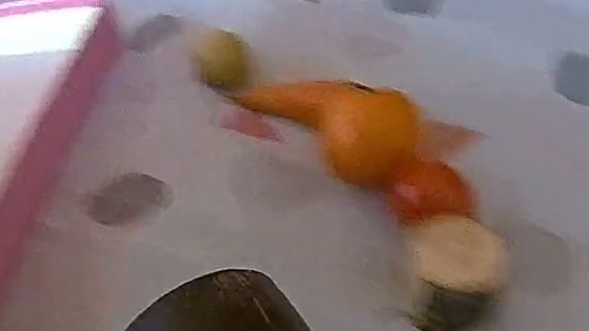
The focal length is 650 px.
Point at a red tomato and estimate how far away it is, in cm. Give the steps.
Pixel: (429, 189)
Opposite edges: (386, 196), (468, 184)
Size in pixels = sqrt((468 - 386)^2 + (196 - 184)^2) = 83 px
Actual size: about 2.9 cm
Depth = focal length * actual size / size in pixels = 650 * 2.9 / 83 = 22.7 cm
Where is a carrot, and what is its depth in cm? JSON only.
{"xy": [289, 98], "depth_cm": 26.8}
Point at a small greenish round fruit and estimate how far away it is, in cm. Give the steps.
Pixel: (221, 58)
Opposite edges: (212, 30), (236, 94)
Size in pixels = sqrt((236 - 212)^2 + (94 - 30)^2) = 68 px
Actual size: about 3.1 cm
Depth = focal length * actual size / size in pixels = 650 * 3.1 / 68 = 29.6 cm
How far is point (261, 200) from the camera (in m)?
0.243
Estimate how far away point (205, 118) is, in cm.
27.9
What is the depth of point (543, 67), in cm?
27.8
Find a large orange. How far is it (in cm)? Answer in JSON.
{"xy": [372, 135], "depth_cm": 22.3}
